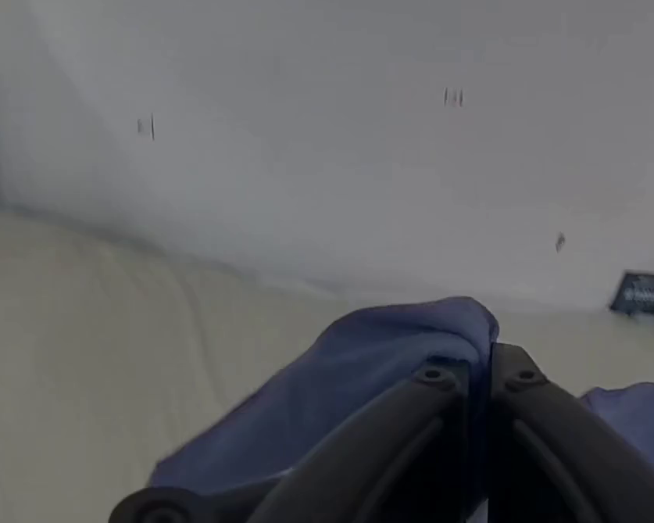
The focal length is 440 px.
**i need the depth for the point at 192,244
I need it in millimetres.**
1053 mm

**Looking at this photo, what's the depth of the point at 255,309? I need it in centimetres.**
90.0 cm

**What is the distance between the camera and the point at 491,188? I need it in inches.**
34.3 in

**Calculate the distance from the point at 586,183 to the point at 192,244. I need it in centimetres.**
91.5 cm

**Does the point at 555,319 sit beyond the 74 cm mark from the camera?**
yep

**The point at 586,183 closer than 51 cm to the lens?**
nope

